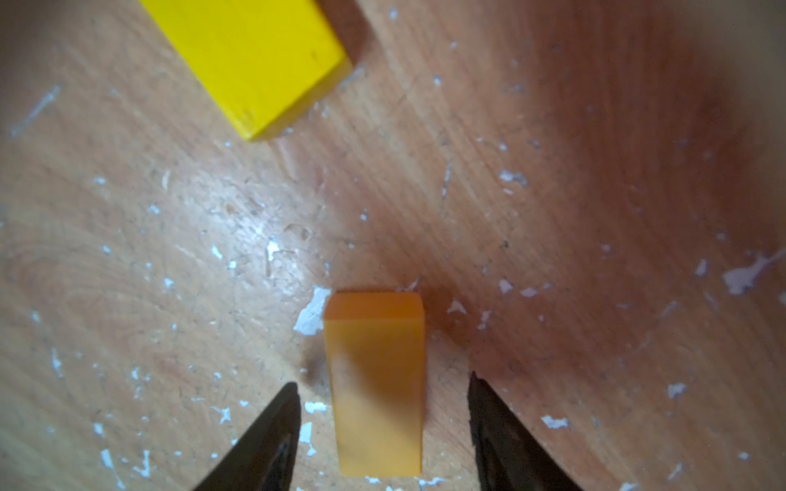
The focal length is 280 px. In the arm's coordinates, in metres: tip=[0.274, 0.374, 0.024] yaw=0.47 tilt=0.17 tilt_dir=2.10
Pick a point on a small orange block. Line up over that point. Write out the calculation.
Small orange block: pixel (376, 383)
Spot straight below the gripper: (387, 397)
Offset right in the picture ≈ -0.003 m
Offset up in the picture ≈ 0.014 m
Picture right, in the arm's axes = (cos(yaw), sin(yaw)) = (cos(0.47), sin(0.47)) = (0.892, 0.453)
Picture up, in the arm's axes = (-sin(yaw), cos(yaw)) = (-0.453, 0.892)
Move = offset right * picture right + offset up * picture up = -0.003 * (0.892, 0.453) + 0.014 * (-0.453, 0.892) = (-0.009, 0.011) m
New position = tip + move = (0.274, 0.374) + (-0.009, 0.011) = (0.265, 0.385) m
Length of the move = sqrt((-0.009)^2 + 0.011^2) = 0.014 m
Lined up before moving (within 0.02 m)? 0.014 < 0.02, so yes
